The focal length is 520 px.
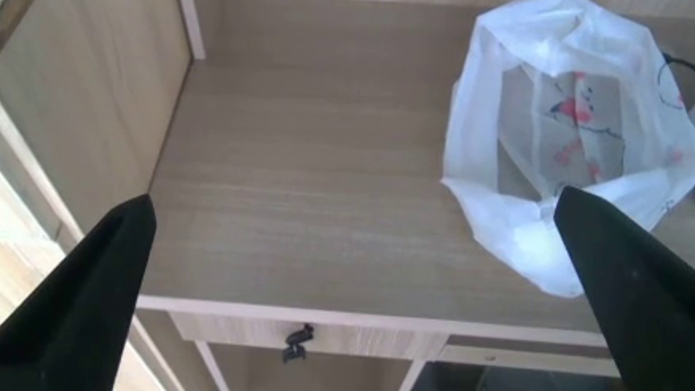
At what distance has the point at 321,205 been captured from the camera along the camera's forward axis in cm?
53.4

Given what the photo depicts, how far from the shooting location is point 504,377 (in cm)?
114.9

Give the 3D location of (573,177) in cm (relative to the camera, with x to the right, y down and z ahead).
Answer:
(23.5, -1.7, 58.1)

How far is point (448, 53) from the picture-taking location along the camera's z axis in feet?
2.288

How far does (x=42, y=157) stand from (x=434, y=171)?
37.7 centimetres

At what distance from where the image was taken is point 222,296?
0.464m

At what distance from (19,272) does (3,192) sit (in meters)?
0.112

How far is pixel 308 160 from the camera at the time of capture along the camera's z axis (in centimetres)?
56.9

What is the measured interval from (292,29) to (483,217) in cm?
39.2

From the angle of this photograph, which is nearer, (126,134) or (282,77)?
(126,134)

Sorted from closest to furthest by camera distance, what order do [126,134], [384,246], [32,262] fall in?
[32,262], [126,134], [384,246]

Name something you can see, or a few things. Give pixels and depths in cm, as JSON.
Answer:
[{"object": "bag", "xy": [576, 110], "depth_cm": 63.5}, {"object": "drawer handle", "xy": [297, 345], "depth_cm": 50.3}]

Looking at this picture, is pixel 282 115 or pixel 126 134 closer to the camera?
pixel 126 134

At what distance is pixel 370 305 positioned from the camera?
1.542 feet

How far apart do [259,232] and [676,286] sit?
0.437 metres

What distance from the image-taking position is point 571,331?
47.3 centimetres

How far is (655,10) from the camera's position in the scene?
752 mm

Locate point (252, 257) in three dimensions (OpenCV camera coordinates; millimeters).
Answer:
(-90, 59, 490)
